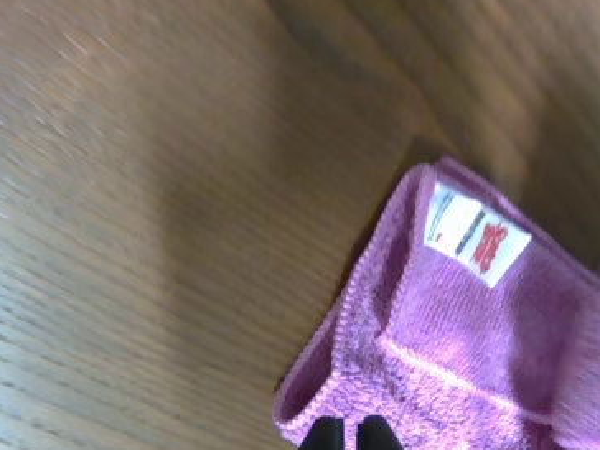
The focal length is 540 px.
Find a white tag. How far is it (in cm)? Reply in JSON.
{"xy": [472, 234], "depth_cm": 19.5}
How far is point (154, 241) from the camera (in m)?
0.16
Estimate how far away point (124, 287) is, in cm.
15.7
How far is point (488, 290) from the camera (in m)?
0.20
